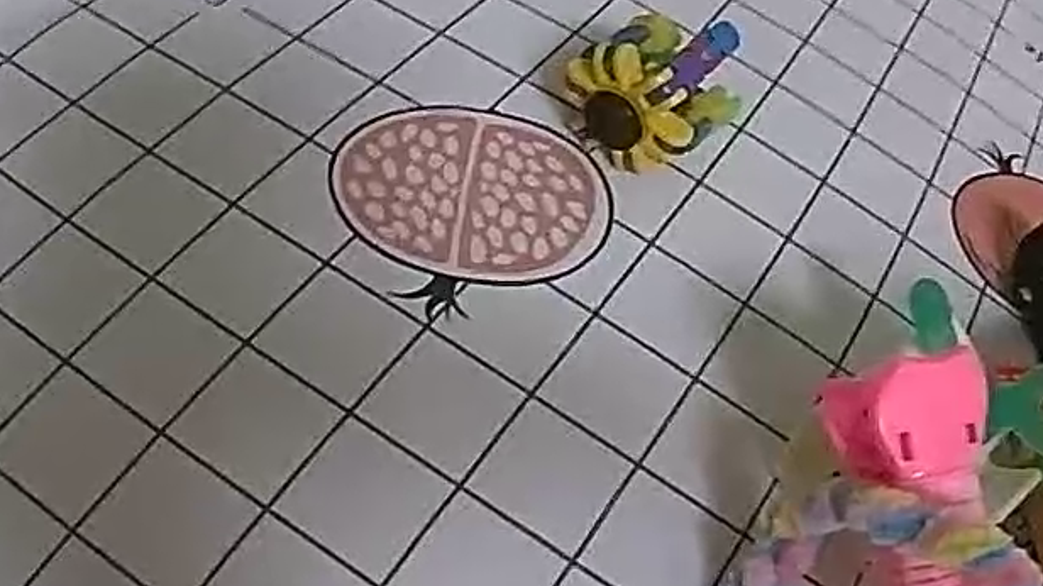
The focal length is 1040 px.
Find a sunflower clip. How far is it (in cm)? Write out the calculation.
Pixel: (640, 95)
Edge pixels: (628, 23), (693, 144)
Apparent size = sqrt((693 - 628)^2 + (144 - 23)^2) = 137 px
True size: about 3.6 cm
Depth = focal length * true size / apparent size = 1040 * 3.6 / 137 = 27.3 cm
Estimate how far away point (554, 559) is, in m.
0.217
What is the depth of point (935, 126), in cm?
32.4
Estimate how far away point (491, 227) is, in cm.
25.9
